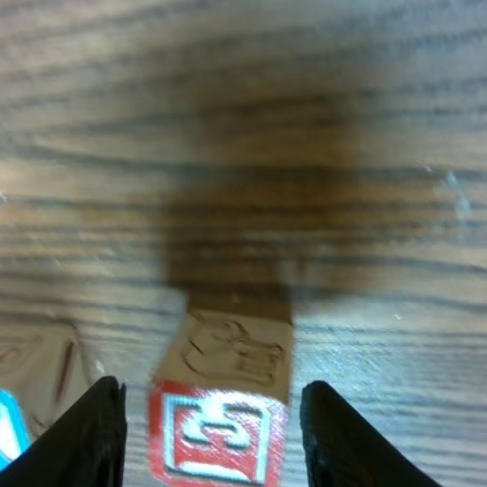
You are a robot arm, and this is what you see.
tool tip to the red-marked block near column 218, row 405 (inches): 0.2
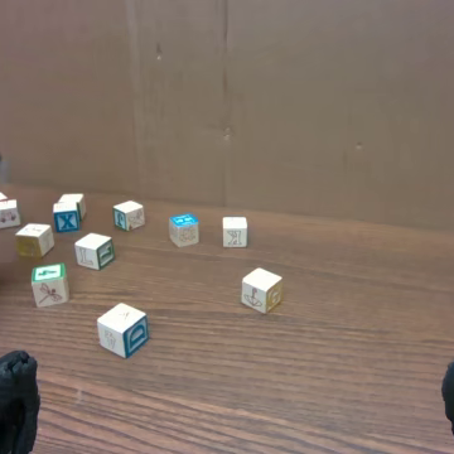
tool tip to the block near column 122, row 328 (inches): 10.7
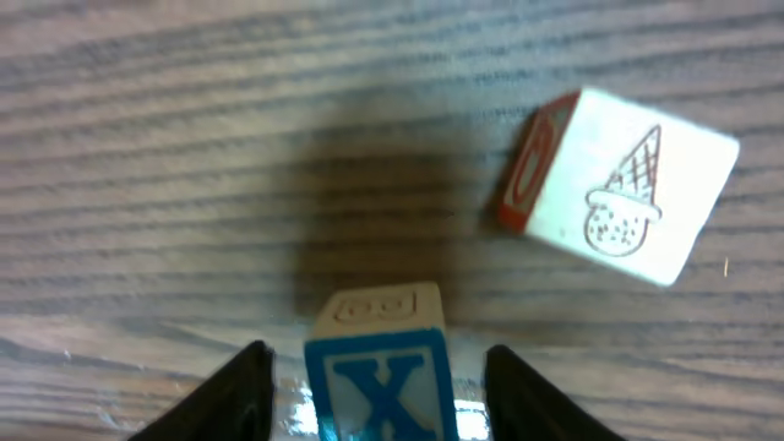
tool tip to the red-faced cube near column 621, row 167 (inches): 2.6
